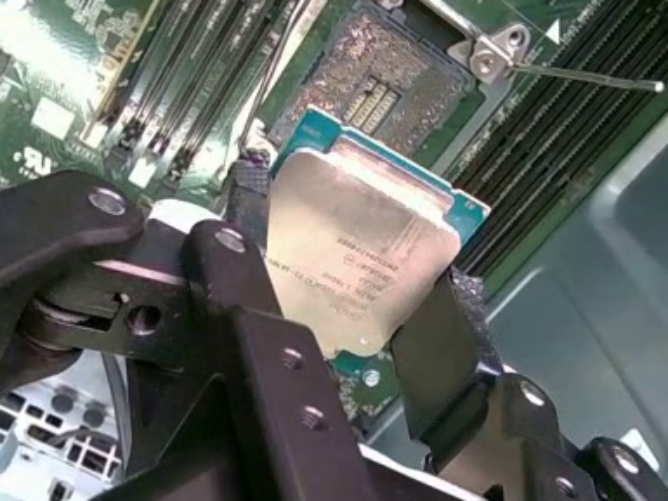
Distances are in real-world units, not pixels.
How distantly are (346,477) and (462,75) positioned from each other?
0.663 feet

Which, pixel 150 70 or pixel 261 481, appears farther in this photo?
pixel 150 70

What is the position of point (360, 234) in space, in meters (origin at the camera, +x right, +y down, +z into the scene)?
(0.005, -0.003, 0.145)

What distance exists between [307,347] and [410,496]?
2.3 cm

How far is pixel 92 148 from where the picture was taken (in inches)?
10.15

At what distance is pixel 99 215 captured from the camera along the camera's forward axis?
0.323ft

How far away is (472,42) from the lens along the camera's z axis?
244 millimetres

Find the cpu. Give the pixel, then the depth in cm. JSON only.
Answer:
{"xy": [368, 229], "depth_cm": 14.5}

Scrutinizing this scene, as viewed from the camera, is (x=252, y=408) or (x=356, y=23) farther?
(x=356, y=23)

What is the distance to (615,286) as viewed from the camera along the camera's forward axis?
0.24 m

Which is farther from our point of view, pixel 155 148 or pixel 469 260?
pixel 469 260

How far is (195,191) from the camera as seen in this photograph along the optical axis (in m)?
0.27

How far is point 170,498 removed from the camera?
0.217ft

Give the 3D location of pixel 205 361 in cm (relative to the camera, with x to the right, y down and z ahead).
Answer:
(-1.7, 1.5, 9.0)

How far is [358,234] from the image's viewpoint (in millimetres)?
145

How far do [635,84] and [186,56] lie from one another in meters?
0.16

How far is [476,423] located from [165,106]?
0.17m

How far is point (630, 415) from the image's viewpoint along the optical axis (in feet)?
0.66

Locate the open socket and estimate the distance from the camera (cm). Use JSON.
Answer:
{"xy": [394, 77], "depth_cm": 24.9}
